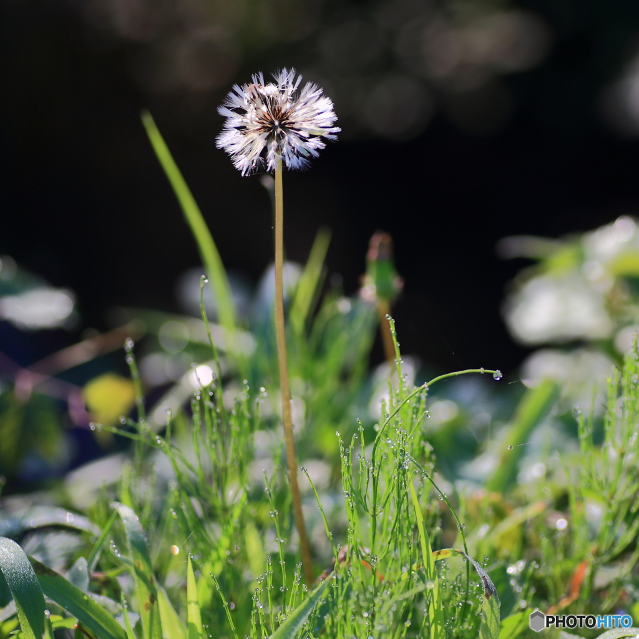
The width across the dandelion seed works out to 1.4 in.
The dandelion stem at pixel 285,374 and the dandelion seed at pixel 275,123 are 3.0 in apart.
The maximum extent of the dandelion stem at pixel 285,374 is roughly 5.1 in.
